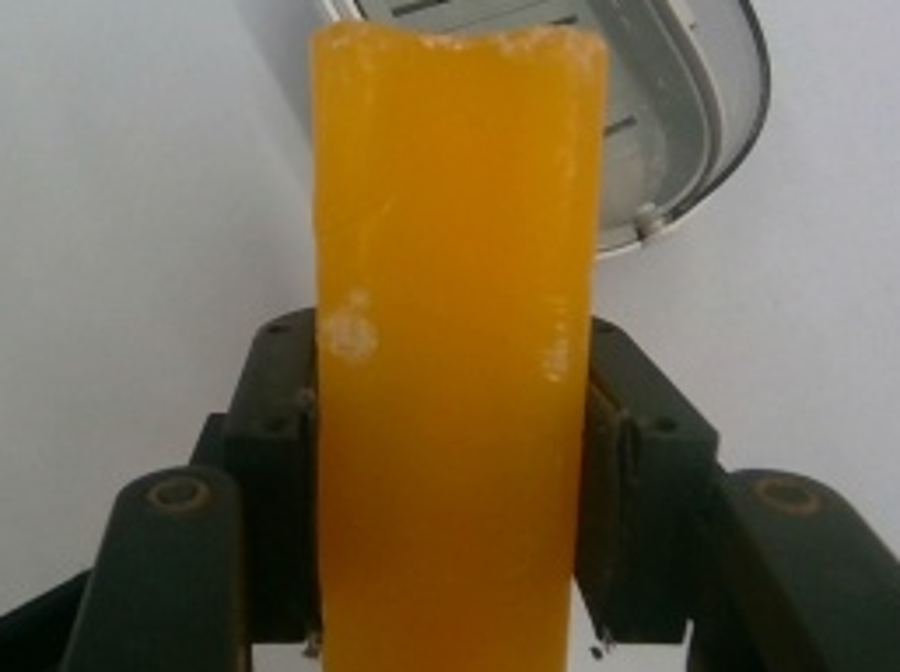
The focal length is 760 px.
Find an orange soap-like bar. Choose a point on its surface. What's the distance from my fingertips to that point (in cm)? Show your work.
Where the fingertips would meet: pixel (430, 372), depth ≈ 11.2 cm
Orange soap-like bar: pixel (457, 117), depth ≈ 7.4 cm
Forward = object depth - fingertip depth = 7.4 - 11.2 = -3.8 cm
Right of the fingertips ≈ 0.0 cm
Down from the fingertips ≈ -2.7 cm
Total distance = sqrt(forward^2 + right^2 + down^2) = sqrt((-3.8)^2 + 0.0^2 + (-2.7)^2) = 4.7 cm
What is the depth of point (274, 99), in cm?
22.9
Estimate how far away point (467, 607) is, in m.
0.085
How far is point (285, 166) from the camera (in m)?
0.227
